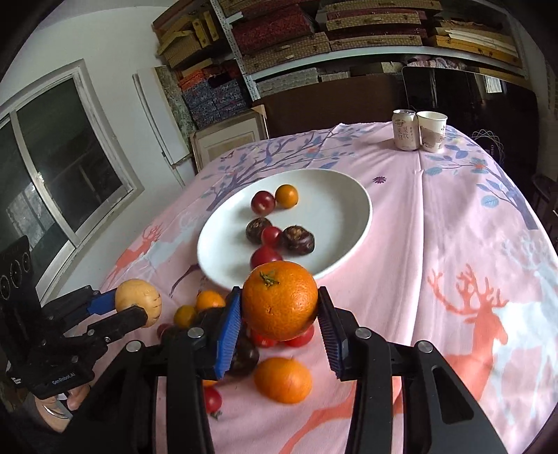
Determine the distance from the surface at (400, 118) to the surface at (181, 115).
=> About 162.6 cm.
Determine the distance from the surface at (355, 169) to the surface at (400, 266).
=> About 25.5 cm.
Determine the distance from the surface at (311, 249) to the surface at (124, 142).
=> About 146.9 cm.
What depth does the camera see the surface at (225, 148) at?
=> It's roughly 138.5 cm from the lens.
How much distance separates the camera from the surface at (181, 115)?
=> Somewhere near 137.6 cm.
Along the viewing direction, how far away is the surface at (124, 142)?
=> Depth: 103.5 cm.
